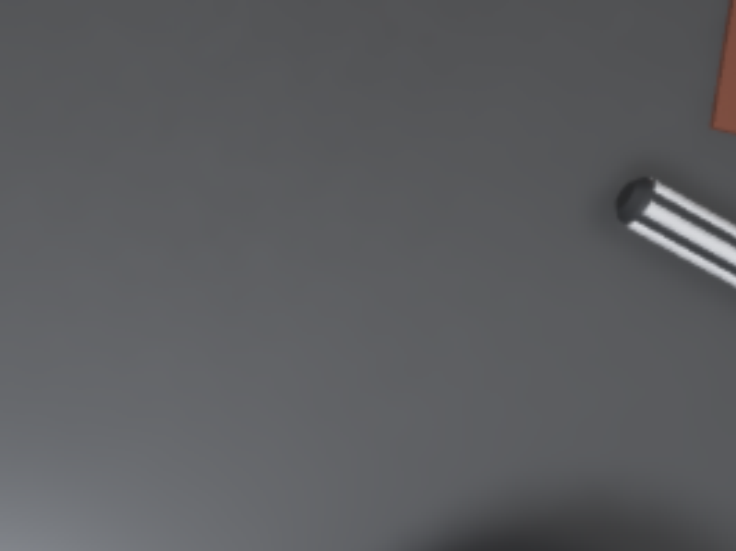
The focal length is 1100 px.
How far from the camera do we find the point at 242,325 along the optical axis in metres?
0.329

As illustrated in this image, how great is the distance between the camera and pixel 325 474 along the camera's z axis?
33.3 cm

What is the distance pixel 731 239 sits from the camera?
1.181 ft

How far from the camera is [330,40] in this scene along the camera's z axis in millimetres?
344

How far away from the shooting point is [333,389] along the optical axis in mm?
336
